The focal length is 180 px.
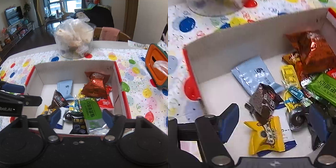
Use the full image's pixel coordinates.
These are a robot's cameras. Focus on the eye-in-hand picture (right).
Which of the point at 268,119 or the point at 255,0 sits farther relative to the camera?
the point at 255,0

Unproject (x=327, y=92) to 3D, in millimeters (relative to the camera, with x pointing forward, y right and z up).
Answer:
(270, 119, -16)

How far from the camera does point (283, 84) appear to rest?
331mm

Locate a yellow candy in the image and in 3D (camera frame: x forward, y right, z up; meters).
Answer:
[267,135], at (0.260, 0.021, -0.076)

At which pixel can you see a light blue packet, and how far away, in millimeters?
(252, 74), 328 millimeters

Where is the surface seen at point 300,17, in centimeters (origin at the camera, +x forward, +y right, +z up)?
(30.6, 8.7, 12.1)

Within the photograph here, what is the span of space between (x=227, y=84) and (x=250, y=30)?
0.367ft

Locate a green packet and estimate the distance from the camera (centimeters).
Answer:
(334, 91), 26.8 centimeters

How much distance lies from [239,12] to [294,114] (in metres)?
0.297

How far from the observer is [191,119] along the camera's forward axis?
302 millimetres

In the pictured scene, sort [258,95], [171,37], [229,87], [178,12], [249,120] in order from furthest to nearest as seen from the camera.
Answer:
[178,12], [171,37], [229,87], [249,120], [258,95]

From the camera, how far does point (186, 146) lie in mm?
280

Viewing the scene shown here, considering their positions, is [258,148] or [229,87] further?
[229,87]

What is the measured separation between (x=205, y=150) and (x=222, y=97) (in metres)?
0.258

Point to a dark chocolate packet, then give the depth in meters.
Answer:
(264, 101), 0.272 meters

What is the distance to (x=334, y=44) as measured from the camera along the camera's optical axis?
33.4 centimetres

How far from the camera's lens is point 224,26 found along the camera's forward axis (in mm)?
417

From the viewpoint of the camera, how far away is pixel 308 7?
0.470 metres

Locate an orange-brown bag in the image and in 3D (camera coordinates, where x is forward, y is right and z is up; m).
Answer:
[312, 50], at (0.288, 0.102, 0.055)

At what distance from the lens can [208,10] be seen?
0.428 metres

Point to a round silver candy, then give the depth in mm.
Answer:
[297, 118], 287 mm

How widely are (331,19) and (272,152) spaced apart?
10.57 inches

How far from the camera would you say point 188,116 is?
12.00 inches
